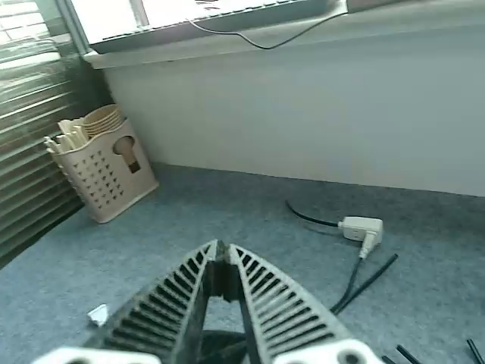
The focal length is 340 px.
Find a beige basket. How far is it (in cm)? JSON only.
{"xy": [102, 162], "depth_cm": 63.1}
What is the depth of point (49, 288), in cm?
52.3
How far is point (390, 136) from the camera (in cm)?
49.4
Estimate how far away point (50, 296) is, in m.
0.510
